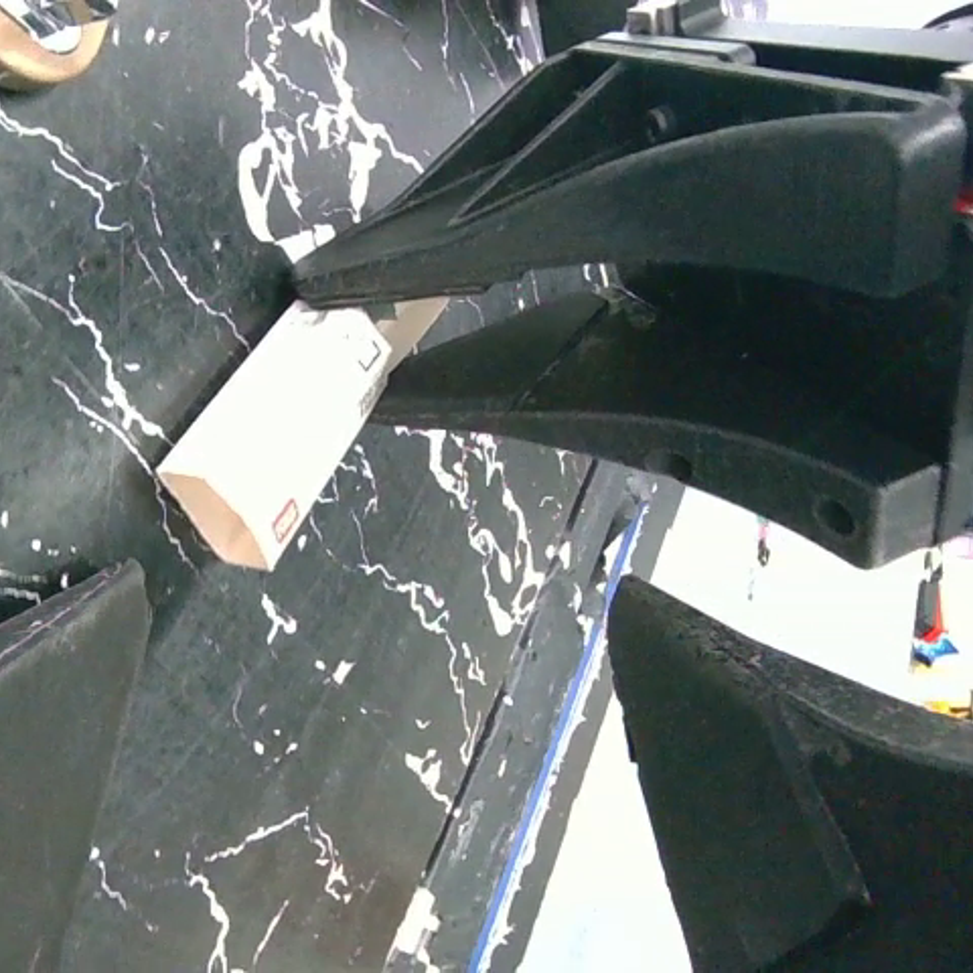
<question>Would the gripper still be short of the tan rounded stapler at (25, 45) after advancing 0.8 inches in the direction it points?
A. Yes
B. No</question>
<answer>A.</answer>
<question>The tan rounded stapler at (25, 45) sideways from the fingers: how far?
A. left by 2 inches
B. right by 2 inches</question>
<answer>A.</answer>
